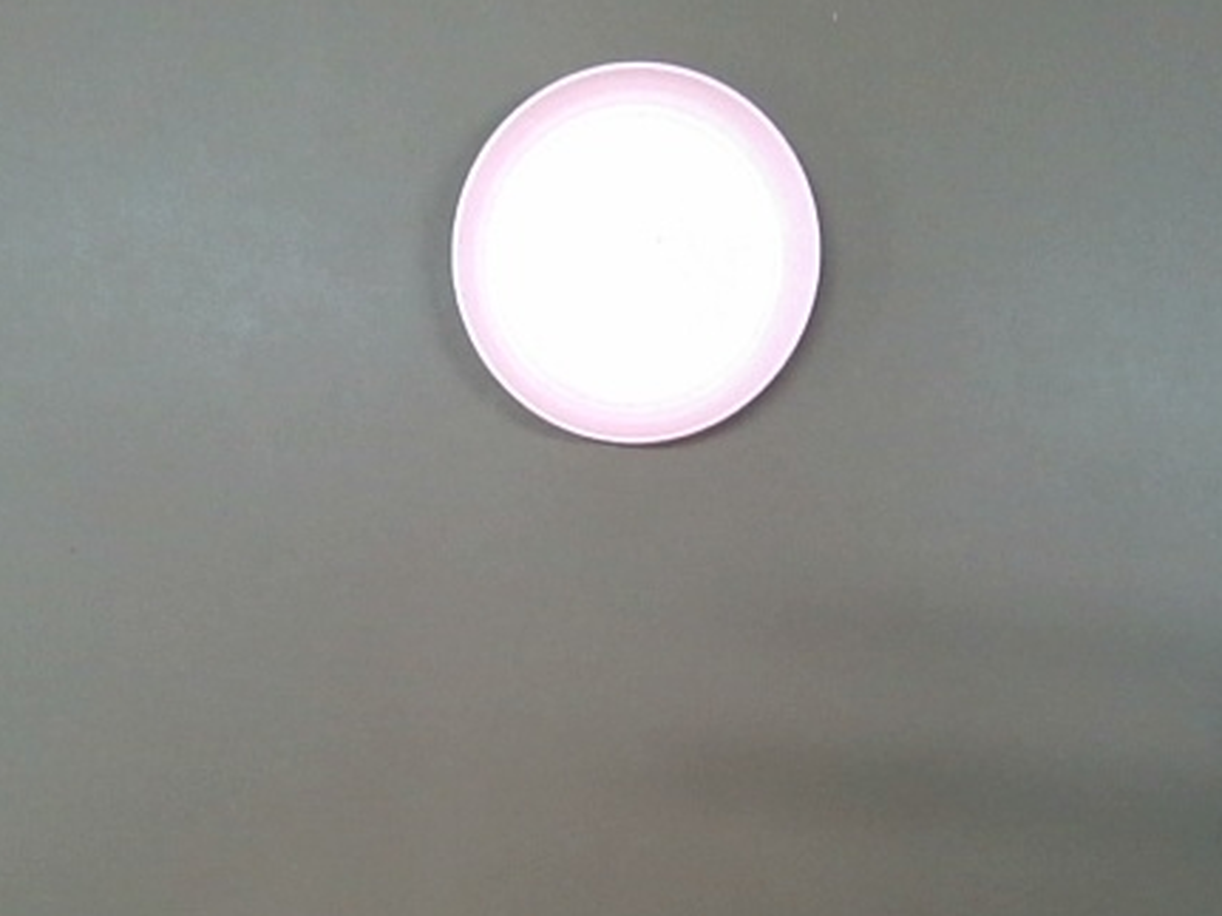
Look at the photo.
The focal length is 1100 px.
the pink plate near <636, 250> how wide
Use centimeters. 19.8
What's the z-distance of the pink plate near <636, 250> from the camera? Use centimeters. 60.6
